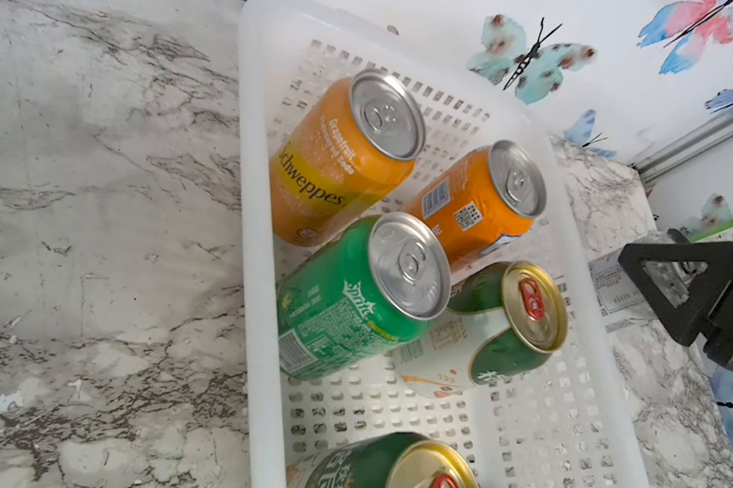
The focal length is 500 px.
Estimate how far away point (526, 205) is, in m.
0.32
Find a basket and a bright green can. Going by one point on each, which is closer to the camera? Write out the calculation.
Basket: at (543, 433), depth ≈ 35.2 cm
Bright green can: at (363, 299), depth ≈ 22.9 cm
Compare the depths: 22.9 < 35.2
Answer: bright green can
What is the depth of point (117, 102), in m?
0.32
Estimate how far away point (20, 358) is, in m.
0.24
